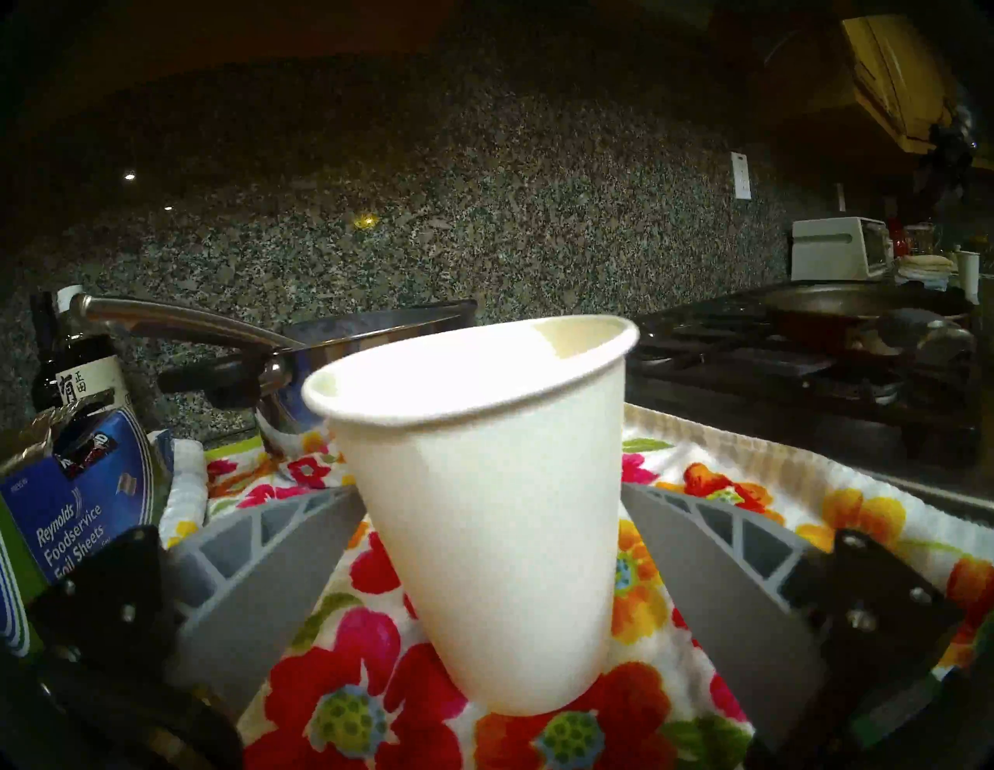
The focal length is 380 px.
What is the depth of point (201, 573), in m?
0.060
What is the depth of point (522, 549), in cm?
6.8
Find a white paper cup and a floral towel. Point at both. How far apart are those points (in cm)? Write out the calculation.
White paper cup: at (478, 437), depth ≈ 5.8 cm
Floral towel: at (360, 693), depth ≈ 10.7 cm
Offset across the image ≈ 10.1 cm
Depth offset = 10.7 − 5.8 = 4.9 cm
Straight-line distance = √(offset across the image² + depth offset²) = √(10.1² + 4.9²) = 11.2 cm
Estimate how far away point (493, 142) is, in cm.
52.7
